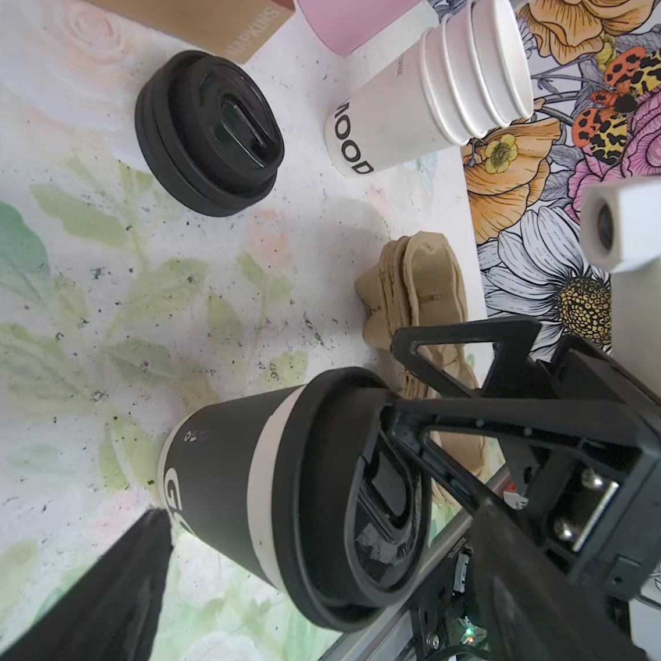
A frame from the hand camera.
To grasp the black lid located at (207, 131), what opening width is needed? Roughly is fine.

Roughly 9 centimetres

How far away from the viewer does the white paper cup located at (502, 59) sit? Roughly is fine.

Roughly 26 centimetres

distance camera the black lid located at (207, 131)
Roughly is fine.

Roughly 22 centimetres

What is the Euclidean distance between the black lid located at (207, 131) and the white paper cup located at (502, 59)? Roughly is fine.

Roughly 20 centimetres

